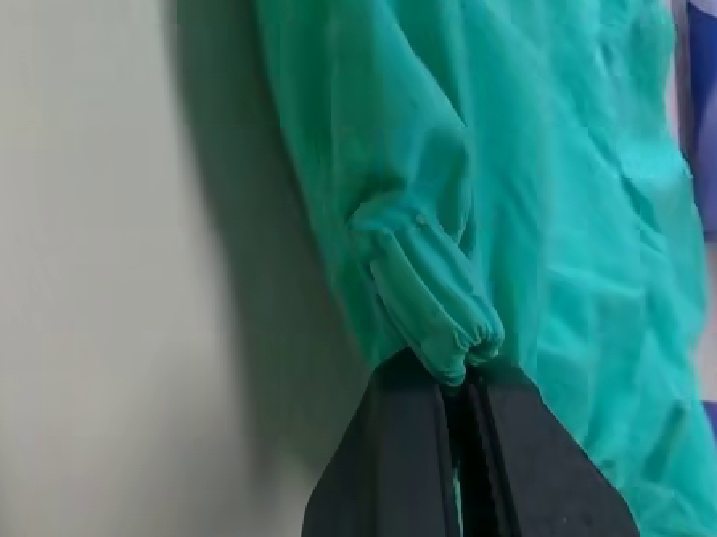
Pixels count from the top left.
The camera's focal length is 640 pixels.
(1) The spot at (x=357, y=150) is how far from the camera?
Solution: 9.3 centimeters.
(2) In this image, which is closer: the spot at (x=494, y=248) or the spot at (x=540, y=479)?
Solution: The spot at (x=540, y=479).
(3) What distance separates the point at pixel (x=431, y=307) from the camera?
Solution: 8.3 centimeters.
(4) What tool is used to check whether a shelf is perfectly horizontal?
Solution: A spirit level
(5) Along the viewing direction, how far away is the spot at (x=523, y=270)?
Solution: 11.1 centimeters.
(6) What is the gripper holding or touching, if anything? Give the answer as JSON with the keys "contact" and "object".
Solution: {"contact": true, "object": "bunched fold of teal fabric"}
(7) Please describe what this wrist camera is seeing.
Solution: A wrinkled piece of teal fabric lies across a pale, plain surface, with a dark shadow along its left side. Black gripper fingers come in from the bottom, and a bunched fold of the fabric is at their tips. Bits of something blue or purple show at the right edge.
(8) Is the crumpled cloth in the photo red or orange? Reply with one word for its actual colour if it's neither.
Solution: Teal
